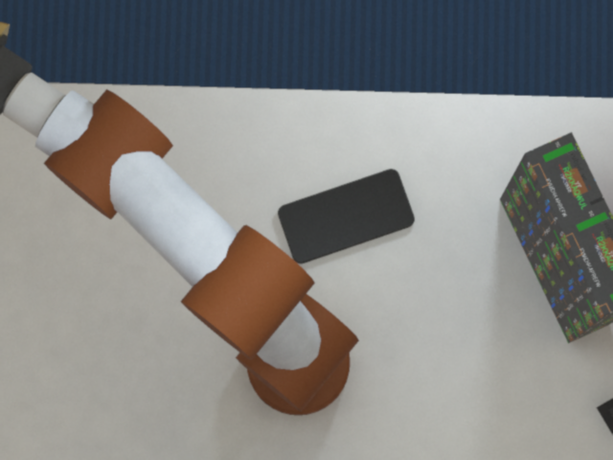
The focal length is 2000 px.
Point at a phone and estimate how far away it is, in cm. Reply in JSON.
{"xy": [346, 216], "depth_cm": 245.6}
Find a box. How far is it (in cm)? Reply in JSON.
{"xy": [564, 234], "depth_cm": 215.9}
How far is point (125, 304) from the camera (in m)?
2.448
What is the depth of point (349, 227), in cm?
245.4
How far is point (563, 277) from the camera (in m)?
2.274
